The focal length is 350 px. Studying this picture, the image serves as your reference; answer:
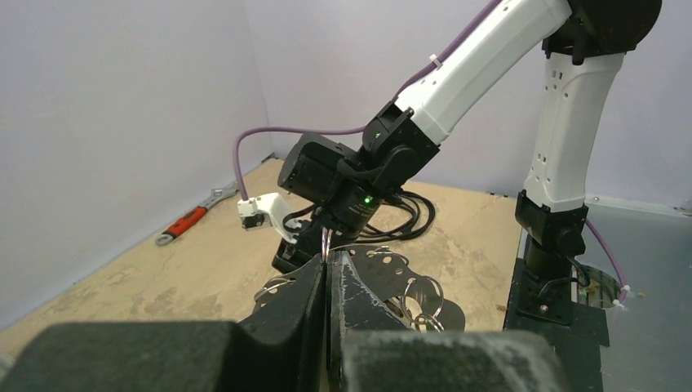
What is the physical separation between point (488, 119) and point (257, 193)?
0.57 meters

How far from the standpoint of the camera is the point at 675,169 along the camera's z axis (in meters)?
0.65

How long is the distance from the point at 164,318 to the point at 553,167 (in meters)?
0.60

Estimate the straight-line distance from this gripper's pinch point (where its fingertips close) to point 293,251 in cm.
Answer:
27.1

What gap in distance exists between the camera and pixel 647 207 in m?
0.68

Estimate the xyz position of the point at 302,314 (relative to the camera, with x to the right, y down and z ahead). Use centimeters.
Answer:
(-1.2, 2.8, 8.6)

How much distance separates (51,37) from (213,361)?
780 mm

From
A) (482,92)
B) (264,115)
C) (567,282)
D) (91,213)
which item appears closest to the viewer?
(482,92)

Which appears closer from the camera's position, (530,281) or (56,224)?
(530,281)

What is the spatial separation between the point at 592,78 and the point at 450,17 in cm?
41.0

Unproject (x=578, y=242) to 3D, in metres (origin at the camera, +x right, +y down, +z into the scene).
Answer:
(0.308, 0.058, 0.470)

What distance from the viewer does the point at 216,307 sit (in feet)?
1.85

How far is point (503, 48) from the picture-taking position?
0.34 metres

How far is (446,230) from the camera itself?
0.69 meters

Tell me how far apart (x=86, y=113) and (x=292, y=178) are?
1.709 feet

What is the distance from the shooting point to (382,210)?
0.77 meters

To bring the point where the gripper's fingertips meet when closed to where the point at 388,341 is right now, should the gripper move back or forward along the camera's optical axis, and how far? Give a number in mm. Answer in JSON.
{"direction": "back", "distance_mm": 115}

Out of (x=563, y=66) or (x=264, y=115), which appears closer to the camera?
(x=563, y=66)

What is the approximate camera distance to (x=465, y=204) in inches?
29.98

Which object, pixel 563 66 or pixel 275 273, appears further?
pixel 275 273

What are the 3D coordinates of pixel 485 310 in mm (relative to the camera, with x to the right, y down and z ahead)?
(199, 165, 515)

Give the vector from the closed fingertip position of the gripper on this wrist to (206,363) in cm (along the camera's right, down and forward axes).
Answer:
(-0.5, -0.9, -11.7)

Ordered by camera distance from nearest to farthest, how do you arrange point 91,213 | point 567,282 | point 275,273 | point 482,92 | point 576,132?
point 482,92 → point 576,132 → point 567,282 → point 275,273 → point 91,213

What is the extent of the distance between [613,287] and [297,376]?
62.2 cm

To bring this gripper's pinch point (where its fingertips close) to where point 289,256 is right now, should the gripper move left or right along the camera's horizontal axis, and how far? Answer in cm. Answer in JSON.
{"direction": "left", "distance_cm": 6.5}

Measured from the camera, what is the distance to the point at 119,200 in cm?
71.8

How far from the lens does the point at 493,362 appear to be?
0.03 metres
